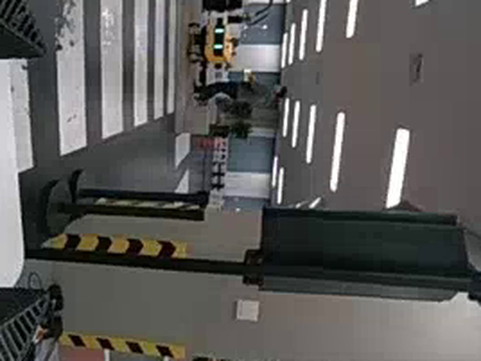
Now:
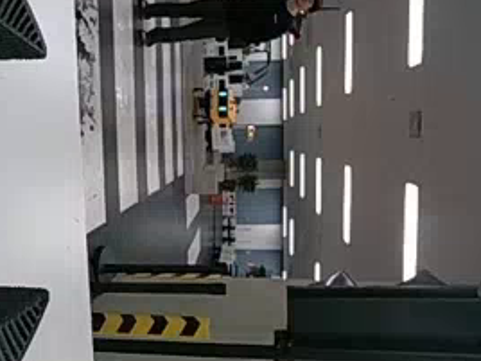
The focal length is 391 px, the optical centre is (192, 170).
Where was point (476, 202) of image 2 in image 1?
[466, 146]
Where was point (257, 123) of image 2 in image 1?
[254, 69]
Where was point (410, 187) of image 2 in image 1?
[401, 133]
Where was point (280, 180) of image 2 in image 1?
[274, 130]
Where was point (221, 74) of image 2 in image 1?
[220, 12]
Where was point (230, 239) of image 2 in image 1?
[219, 185]
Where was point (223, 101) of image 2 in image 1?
[219, 38]
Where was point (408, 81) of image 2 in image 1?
[412, 23]
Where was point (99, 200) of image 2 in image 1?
[79, 123]
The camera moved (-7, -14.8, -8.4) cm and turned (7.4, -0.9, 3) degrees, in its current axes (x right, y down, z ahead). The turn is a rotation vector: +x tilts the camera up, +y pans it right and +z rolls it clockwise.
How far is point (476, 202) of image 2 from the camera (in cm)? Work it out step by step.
Same point in image 1: (466, 146)
Lens distortion: small
Without the rotation = (466, 146) rotated by (-7.4, 0.9, -3) degrees = (474, 182)
Parallax in y = 182 - 202 = -20 px
Pixels from centre = 182 - 170 = 12 px
Depth = (focal length * move down - pixels from centre * move ahead) / parallax = (391 * (-14.8) - 12 * (-8.4)) / (-20) = (-5786.8 - (-100.8)) / (-20) = -5686 / (-20) = 284.3 cm
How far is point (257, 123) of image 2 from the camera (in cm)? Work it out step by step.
Same point in image 1: (254, 69)
Lens distortion: small
Without the rotation = (254, 69) rotated by (-7.4, 0.9, -3) degrees = (255, 118)
Parallax in y = 118 - 123 = -5 px, too small to triangulate
Depth by eye: about 989.6 cm
